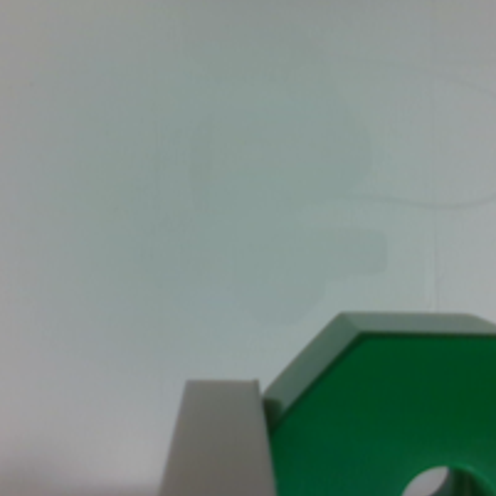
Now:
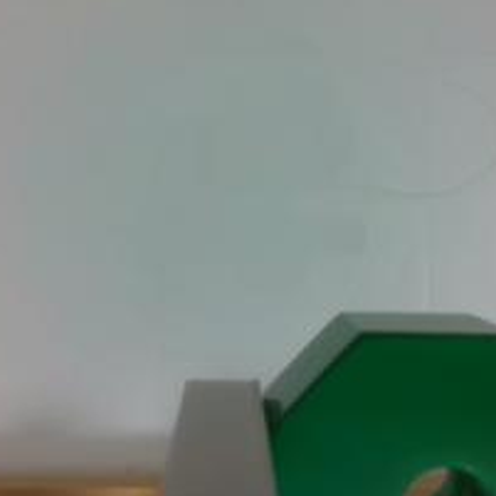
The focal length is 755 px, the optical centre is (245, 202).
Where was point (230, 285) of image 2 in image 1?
[233, 314]
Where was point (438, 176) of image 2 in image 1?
[469, 190]
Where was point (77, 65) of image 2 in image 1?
[59, 63]
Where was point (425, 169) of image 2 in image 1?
[455, 181]
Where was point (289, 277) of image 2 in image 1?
[300, 305]
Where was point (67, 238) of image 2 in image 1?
[47, 260]
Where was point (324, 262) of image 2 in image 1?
[340, 288]
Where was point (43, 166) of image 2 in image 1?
[19, 179]
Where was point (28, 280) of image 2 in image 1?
[1, 308]
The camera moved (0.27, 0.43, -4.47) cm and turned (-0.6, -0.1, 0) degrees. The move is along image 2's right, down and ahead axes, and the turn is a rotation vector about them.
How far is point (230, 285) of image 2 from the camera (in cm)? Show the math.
Match in image 1: (233, 314)
Lens distortion: small
Corrected for the turn = (233, 314) rotated by (0.6, 0.1, 0) degrees = (234, 306)
Disparity in y = 306 - 285 = 21 px
Pixels from centre = 306 - 202 = 104 px
Depth = (focal length · move down - pixels from centre · move ahead) / disparity = (755 · 0.43 - 104 · (-4.47)) / 21 = (324.65 - (-464.88)) / 21 = 789.53 / 21 = 37.6 cm
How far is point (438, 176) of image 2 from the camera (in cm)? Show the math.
Match in image 1: (469, 190)
Lens distortion: small
Corrected for the turn = (469, 190) rotated by (0.6, 0.1, 0) degrees = (470, 182)
Disparity in x = 470 - 438 = 32 px
Pixels from centre = 470 - 245 = 225 px
Depth = (focal length · move right - pixels from centre · move ahead) / disparity = (755 · 0.27 - 225 · (-4.47)) / 32 = (203.85 - (-1005.75)) / 32 = 1209.6 / 32 = 37.8 cm
